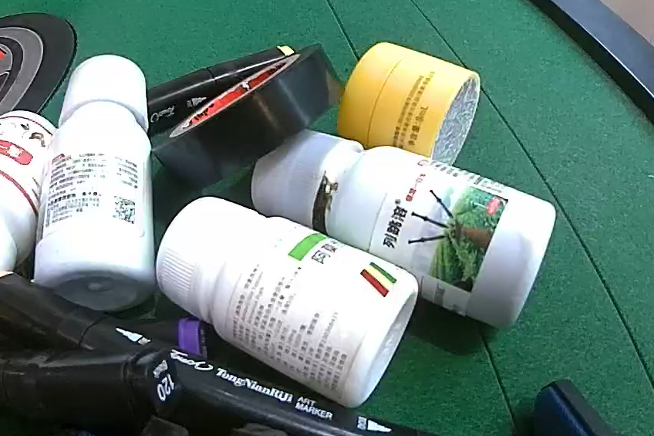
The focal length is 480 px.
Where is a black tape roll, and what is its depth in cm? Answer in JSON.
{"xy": [245, 122], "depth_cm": 12.0}
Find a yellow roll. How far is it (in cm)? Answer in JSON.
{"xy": [404, 98], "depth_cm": 13.0}
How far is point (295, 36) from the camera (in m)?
0.22
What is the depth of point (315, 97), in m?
0.13
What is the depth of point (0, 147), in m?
0.12
